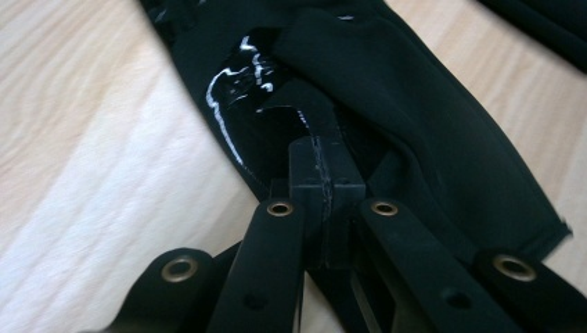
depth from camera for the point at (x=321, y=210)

approx. 3.4 inches

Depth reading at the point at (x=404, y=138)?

approx. 4.6 inches

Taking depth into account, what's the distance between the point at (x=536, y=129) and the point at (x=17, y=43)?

approx. 8.8 inches

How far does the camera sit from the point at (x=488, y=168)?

approx. 4.6 inches

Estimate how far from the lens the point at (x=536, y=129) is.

approx. 5.3 inches

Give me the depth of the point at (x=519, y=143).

approx. 5.2 inches

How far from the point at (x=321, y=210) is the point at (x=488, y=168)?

approx. 3.0 inches

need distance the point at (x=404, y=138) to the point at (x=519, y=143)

approx. 2.3 inches

